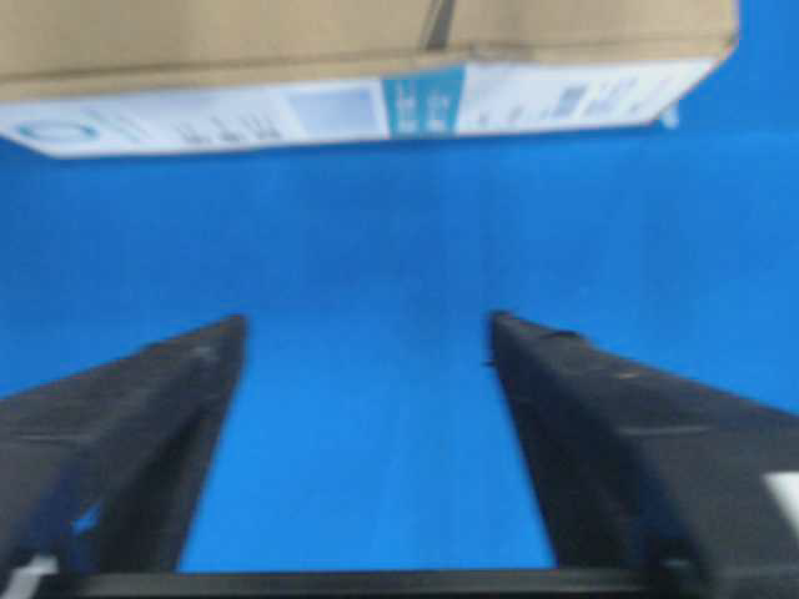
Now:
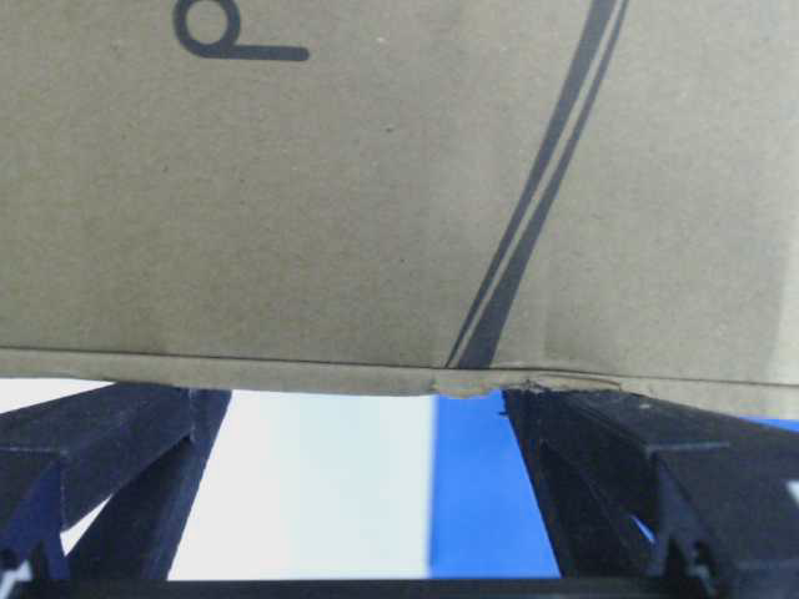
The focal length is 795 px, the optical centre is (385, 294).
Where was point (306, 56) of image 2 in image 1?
out of view
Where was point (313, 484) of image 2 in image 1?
out of view
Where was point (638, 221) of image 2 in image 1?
out of view
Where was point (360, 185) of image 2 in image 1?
out of view
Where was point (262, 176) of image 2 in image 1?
out of view
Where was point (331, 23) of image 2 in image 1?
out of view
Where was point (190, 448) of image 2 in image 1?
on the gripper
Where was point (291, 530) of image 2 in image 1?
out of view
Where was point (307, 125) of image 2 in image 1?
out of view
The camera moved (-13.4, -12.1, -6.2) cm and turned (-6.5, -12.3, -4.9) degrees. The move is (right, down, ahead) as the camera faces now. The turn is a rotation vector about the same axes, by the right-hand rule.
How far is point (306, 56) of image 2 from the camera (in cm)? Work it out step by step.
Same point in image 1: out of view, so can't triangulate
Estimated depth ~ 11.7 cm
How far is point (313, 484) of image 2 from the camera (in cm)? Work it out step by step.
Same point in image 1: out of view, so can't triangulate
Estimated depth ~ 38.8 cm
